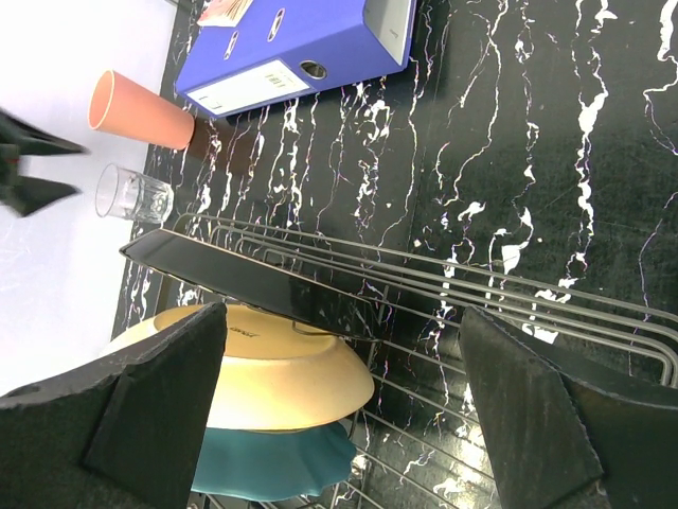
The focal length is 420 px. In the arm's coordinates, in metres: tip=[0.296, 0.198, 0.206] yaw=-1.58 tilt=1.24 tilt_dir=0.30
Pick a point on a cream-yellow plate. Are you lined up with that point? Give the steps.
Cream-yellow plate: at (286, 379)
Going straight down, the gripper lands at: (521, 336)
Offset right in the picture ≈ -0.098 m
Offset up in the picture ≈ -0.026 m
Picture right, in the arm's axes = (cos(yaw), sin(yaw)) = (cos(-1.58), sin(-1.58)) = (-0.009, -1.000)
Picture up, in the arm's axes = (-sin(yaw), cos(yaw)) = (1.000, -0.009)
Move = offset right × picture right + offset up × picture up = -0.098 × (-0.009, -1.000) + (-0.026) × (1.000, -0.009) = (-0.025, 0.098) m
Goal = tip + move = (0.296, 0.198) + (-0.025, 0.098) = (0.271, 0.296) m
Distance to move = √((-0.025)² + 0.098²) = 0.101 m
Lined up (within 0.02 m)? 0.101 ≥ 0.02, so no
